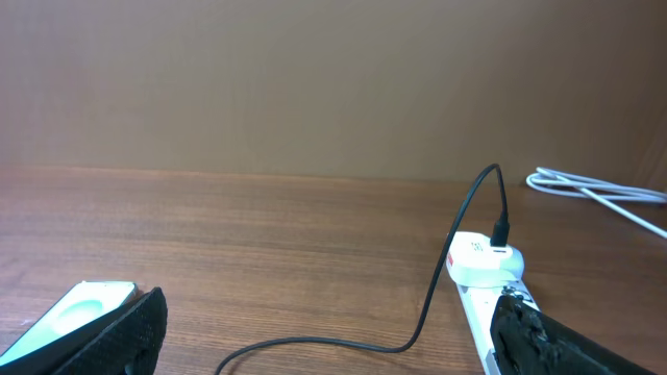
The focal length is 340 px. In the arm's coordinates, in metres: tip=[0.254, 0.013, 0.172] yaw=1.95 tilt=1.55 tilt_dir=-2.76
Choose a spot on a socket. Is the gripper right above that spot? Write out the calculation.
Socket: pixel (485, 261)
Going straight down, the gripper lands: below the picture
Offset right in the picture ≈ 0.151 m
Offset up in the picture ≈ 0.196 m
Picture right, in the arm's axes = (cos(yaw), sin(yaw)) = (cos(1.95), sin(1.95)) = (-0.370, 0.929)
Picture up, in the arm's axes = (-sin(yaw), cos(yaw)) = (-0.929, -0.370)
Move = offset right × picture right + offset up × picture up = 0.151 × (-0.370, 0.929) + 0.196 × (-0.929, -0.370) = (-0.238, 0.068) m
Goal = tip + move = (0.254, 0.013) + (-0.238, 0.068) = (0.016, 0.081) m
Distance to move = √((-0.238)² + 0.068²) = 0.248 m
Lined up (within 0.02 m)? 0.248 ≥ 0.02, so no
